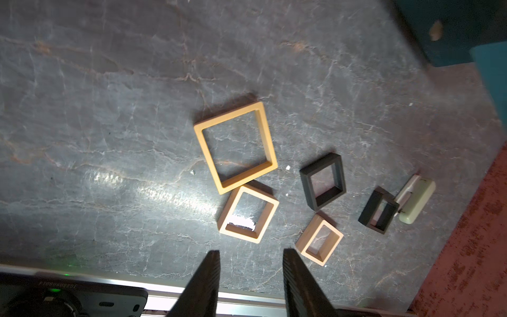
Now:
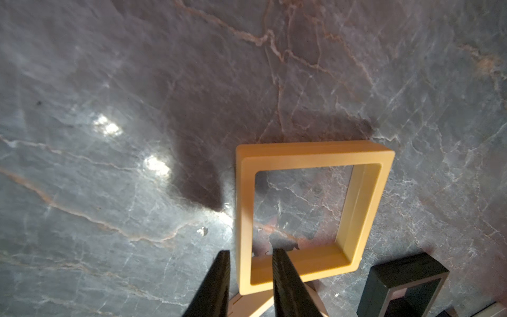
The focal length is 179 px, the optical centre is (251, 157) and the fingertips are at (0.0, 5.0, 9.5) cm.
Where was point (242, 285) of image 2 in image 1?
[219, 190]
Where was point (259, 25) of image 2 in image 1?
[183, 73]
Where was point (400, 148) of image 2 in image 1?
[276, 99]
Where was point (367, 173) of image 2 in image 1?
[258, 116]
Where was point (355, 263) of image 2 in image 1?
[274, 163]
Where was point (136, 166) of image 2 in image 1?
[152, 148]
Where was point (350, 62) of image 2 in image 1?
[228, 71]
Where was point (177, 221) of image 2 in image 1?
[179, 170]
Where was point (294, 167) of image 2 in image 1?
[217, 123]
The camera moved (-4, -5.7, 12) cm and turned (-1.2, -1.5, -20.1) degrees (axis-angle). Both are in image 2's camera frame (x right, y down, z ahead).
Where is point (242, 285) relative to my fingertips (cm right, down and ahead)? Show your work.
In image 1: (219, 190)
Lens distortion: small
With the camera's turn undone = (219, 190) rotated by (1.2, 1.5, 20.1) degrees = (215, 174)
Shift in y = 174 - 285 = -111 px
Pixels from centre = 174 - 157 = 17 px
Depth = (focal length * move down - pixels from centre * move ahead) / shift = (179 * (-5.7) - 17 * 12) / (-111) = (-1020.3 - 204) / (-111) = -1224.3 / (-111) = 11.0 cm
Right of the camera ≈ -0.6 cm
Down from the camera ≈ 7.4 cm
From the fingertips = (right, down, depth) - fingertips = (-0.6, 7.4, 11.0) - (0.0, 5.0, 9.5) = (-0.6, 2.4, 1.5) cm
Would closing now pinch that exact spot? no
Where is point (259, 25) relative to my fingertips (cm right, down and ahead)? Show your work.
In image 1: (183, 73)
Lens distortion: small, but non-square pixels can throw off triangulation
Estimated depth ≈ 8.3 cm
Right of the camera ≈ 0.4 cm
Down from the camera ≈ -5.7 cm
From the fingertips = (right, down, depth) - fingertips = (0.4, -5.7, 8.3) - (0.0, 5.0, 9.5) = (0.4, -10.7, -1.2) cm
Would closing now pinch that exact spot? no
